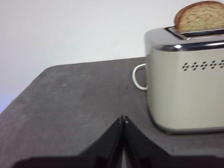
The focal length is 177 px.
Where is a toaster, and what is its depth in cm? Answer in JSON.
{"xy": [198, 94], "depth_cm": 28.9}
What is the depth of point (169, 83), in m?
0.289
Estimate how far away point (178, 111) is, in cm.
30.8
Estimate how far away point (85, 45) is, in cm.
75.4
